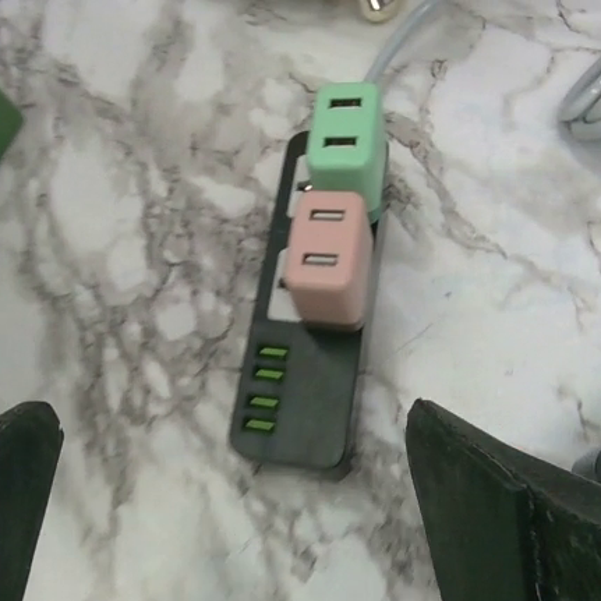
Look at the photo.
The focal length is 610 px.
(1) If someone wants the gripper to back off from the green plug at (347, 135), which way, right or left, should they move it in the camera's view?
Solution: left
(2) When a scanner sweeps this picture from top to bottom, does it reach the pink charger later than the green plug?
Solution: yes
(3) Which side of the green plug is its far side from the gripper, right or left, as the camera sees it?
Solution: right
